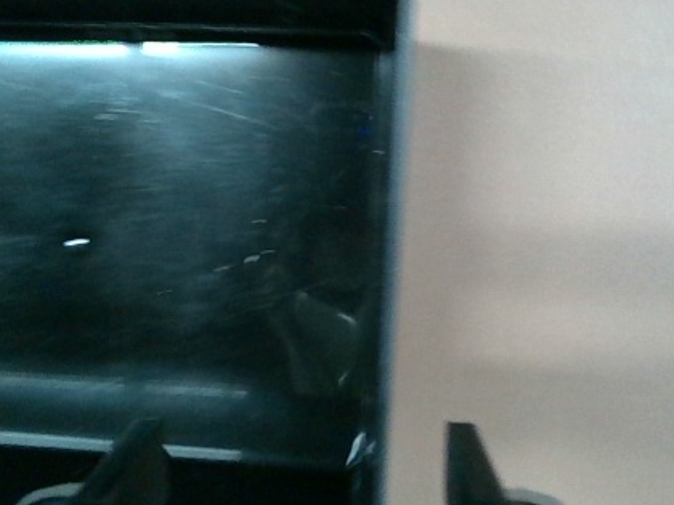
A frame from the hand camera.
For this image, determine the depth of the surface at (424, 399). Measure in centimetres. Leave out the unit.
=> 31.6
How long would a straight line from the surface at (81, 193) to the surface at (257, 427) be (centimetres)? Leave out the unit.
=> 13.6
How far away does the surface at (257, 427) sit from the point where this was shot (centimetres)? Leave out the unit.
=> 29.9
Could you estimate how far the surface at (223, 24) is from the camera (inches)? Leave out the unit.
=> 10.1
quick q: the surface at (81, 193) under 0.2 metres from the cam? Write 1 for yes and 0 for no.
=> 0
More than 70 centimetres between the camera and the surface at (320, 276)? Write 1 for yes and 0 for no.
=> 0
